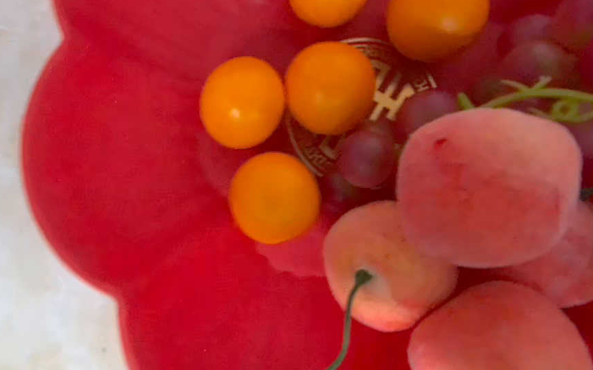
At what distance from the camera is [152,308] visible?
0.149 m

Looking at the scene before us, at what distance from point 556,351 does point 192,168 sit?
12.6cm

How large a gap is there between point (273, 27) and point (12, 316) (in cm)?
16.7

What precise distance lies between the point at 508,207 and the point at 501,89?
0.154ft

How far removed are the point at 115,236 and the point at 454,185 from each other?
10.4cm

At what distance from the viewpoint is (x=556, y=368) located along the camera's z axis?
5.90 inches

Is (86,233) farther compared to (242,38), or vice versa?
(242,38)

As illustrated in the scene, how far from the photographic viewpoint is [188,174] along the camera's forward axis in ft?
0.616

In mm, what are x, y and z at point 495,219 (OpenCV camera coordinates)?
(46, 8, 136)

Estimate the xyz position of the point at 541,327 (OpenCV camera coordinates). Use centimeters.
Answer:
(6.3, 3.7, 15.3)

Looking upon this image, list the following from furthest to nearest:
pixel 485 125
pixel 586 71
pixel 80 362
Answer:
pixel 80 362, pixel 586 71, pixel 485 125

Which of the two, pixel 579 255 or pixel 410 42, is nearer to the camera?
pixel 579 255

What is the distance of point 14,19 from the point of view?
0.637ft

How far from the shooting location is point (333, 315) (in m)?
0.185

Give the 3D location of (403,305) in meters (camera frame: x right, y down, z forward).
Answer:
(0.031, 0.036, 0.166)

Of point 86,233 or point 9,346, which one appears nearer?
point 86,233

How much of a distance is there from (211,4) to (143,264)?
11.0cm

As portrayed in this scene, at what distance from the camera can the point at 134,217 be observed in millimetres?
163

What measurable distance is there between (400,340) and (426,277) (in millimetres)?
32

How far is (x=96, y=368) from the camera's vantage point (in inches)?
7.29

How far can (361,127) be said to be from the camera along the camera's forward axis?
0.595 feet

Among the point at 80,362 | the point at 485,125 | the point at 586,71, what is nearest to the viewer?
the point at 485,125

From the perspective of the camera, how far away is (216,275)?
0.175 metres
